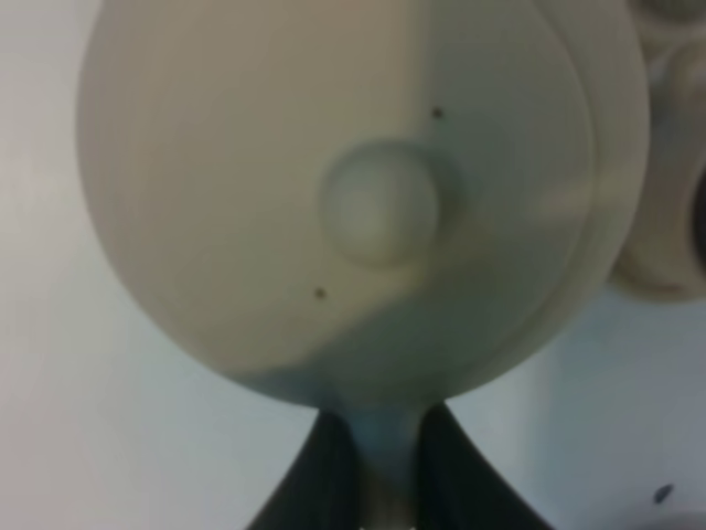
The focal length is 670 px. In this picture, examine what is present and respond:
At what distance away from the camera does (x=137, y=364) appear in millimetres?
217

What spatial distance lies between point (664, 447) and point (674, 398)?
2.0cm

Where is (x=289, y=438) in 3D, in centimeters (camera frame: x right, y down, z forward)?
(-2.3, 6.0, 23.3)

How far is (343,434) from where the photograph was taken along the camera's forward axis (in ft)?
0.344

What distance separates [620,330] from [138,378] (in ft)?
0.546

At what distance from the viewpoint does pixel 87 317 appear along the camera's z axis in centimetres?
21.1

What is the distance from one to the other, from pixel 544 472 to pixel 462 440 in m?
0.169

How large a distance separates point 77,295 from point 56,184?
3.5 centimetres

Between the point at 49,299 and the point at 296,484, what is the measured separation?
5.78 inches

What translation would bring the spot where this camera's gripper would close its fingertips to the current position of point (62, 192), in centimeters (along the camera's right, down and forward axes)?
(-8.9, -5.1, 7.9)

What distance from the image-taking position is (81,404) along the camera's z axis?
217mm

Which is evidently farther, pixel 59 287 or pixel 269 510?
pixel 59 287

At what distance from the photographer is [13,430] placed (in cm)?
21.5

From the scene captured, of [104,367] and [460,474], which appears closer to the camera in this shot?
[460,474]

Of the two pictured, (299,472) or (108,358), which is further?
(108,358)

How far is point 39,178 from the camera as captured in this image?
20.0 cm

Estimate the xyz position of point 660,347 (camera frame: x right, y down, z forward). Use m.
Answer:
(0.110, 0.029, 0.245)

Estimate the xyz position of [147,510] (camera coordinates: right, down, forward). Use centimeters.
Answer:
(-6.9, 8.1, 22.5)

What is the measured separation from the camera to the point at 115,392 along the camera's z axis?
0.218 metres

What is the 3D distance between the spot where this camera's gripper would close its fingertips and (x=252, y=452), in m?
0.122

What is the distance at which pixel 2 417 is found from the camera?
8.42 inches

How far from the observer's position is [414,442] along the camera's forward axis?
105mm

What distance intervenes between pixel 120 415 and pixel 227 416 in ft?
0.112

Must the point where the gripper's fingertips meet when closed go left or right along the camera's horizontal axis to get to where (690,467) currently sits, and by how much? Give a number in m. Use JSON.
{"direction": "right", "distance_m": 0.127}

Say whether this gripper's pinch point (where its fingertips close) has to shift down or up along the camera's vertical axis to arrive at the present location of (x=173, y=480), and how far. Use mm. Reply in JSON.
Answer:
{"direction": "down", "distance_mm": 42}
